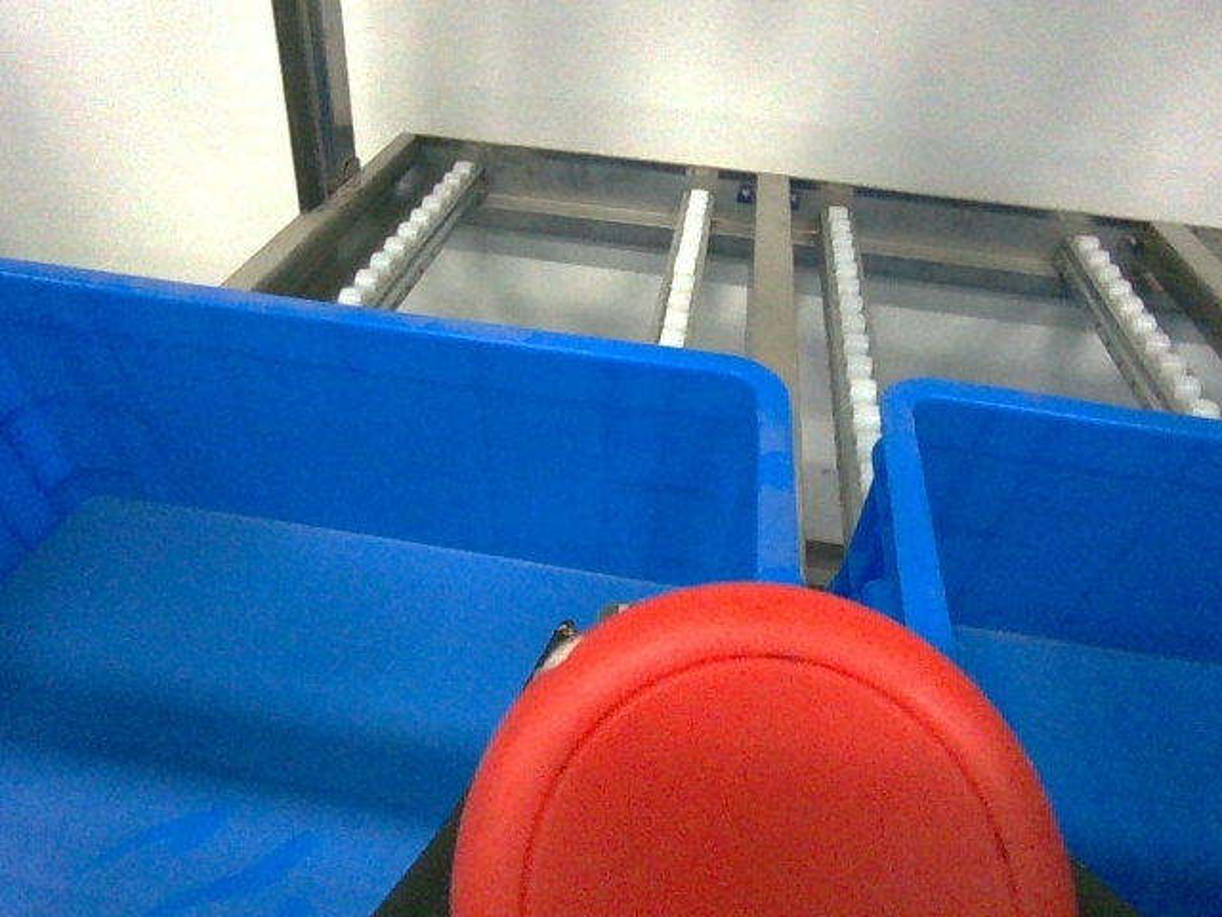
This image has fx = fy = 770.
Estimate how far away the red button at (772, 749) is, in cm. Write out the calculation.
True span: about 5.0 cm
Endpoints: (487, 749), (1022, 749)
Apparent span = 1022 - 487 = 535 px
Distance = focal length * true span / apparent span = 770 * 5.0 / 535 = 7.2 cm
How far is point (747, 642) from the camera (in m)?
0.074
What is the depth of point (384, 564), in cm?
45.6
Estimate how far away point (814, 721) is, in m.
0.071
